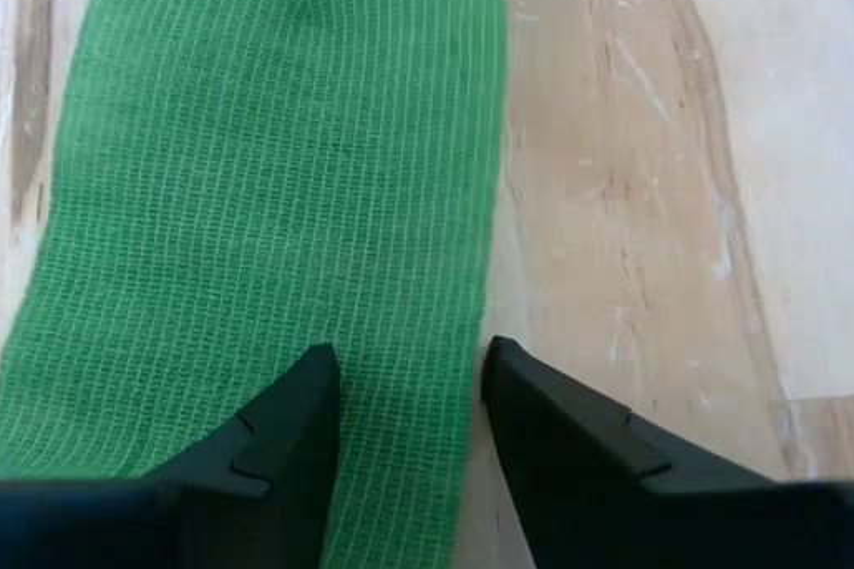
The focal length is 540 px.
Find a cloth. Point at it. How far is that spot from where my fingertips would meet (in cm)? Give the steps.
Where the fingertips would meet: pixel (416, 376), depth ≈ 10.9 cm
Cloth: pixel (276, 168), depth ≈ 12.1 cm
Ahead = object depth − fingertip depth = 12.1 − 10.9 = 1.2 cm
Right of the fingertips ≈ -3.0 cm
Down from the fingertips ≈ -4.5 cm
Straight-line distance = √(ahead² + right² + down²) = √(1.2² + (-3.0)² + (-4.5)²) = 5.5 cm
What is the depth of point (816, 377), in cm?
10.6
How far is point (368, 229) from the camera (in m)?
0.117
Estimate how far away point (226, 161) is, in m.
0.122
